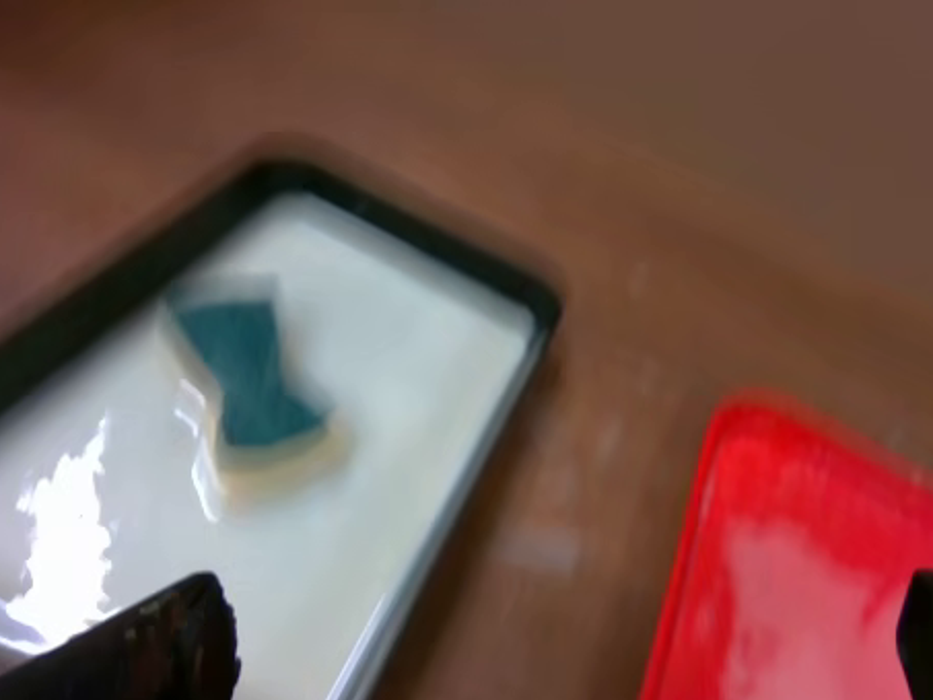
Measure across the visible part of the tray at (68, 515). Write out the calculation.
Physical size ≈ 18.7 cm
Edge pixels: (7, 339), (434, 555)
Size in the image = √((434 - 7)² + (555 - 339)²) = 479 px
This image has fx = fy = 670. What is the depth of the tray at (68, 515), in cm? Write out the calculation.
Depth = focal length × physical size / size in the image = 670 × 18.7 / 479 = 26.2 cm
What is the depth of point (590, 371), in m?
0.40
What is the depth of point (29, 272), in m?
0.31
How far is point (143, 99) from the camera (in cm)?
40.7
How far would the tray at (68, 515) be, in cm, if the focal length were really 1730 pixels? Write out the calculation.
Depth = focal length × physical size / size in the image = 1730 × 18.7 / 479 = 67.5 cm
